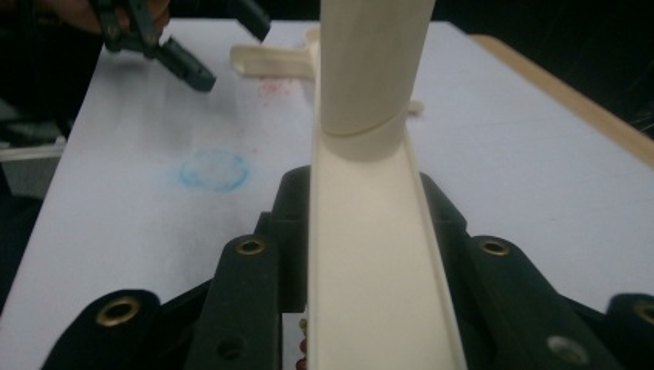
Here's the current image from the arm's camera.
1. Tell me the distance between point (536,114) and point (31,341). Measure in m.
~0.446 m.
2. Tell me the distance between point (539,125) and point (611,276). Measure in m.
~0.182 m.
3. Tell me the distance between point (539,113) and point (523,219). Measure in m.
~0.184 m.
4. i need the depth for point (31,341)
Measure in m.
~0.154 m.
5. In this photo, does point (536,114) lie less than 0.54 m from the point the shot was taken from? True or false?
True.
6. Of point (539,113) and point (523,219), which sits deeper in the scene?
Point (539,113).
